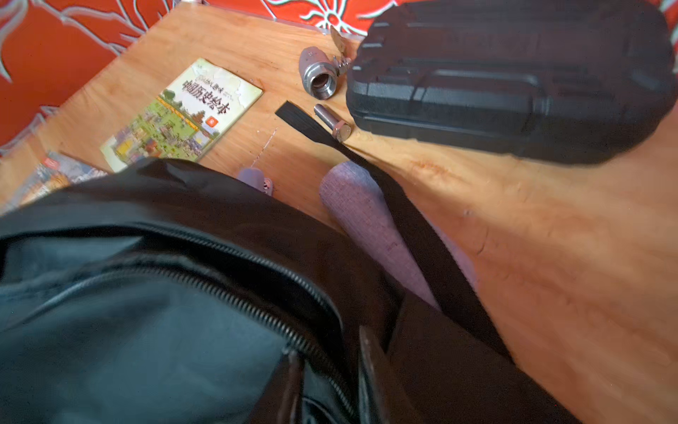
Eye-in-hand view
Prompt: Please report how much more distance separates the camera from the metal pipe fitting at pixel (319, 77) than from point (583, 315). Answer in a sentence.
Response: The distance from the camera to the metal pipe fitting at pixel (319, 77) exceeds that to point (583, 315) by 13.9 cm.

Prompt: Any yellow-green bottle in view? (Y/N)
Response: N.

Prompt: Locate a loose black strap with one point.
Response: (403, 205)

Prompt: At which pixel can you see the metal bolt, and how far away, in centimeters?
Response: (332, 121), 29.3 cm

